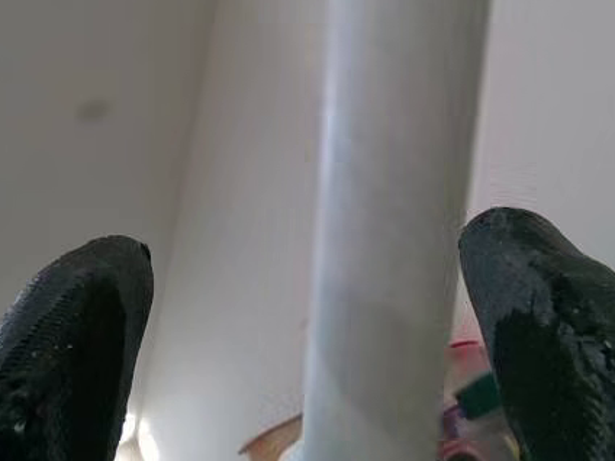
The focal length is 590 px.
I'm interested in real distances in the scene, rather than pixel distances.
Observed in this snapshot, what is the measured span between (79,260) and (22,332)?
1.8 cm

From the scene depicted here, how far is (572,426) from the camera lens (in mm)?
71

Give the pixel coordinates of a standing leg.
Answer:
(398,186)

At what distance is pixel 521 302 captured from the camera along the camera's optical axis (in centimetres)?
7.8

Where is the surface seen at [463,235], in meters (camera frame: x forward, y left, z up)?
(0.098, -0.025, -0.001)

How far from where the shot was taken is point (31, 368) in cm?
6.3

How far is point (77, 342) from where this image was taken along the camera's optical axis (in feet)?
0.225

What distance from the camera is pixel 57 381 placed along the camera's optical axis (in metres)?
0.064

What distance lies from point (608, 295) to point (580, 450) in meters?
0.018

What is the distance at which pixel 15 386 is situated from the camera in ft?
0.201

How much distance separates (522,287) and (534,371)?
11mm

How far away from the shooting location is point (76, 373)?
0.068 m

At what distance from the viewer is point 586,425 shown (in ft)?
0.223

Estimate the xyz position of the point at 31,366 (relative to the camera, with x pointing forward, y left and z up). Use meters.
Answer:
(0.063, 0.030, -0.015)
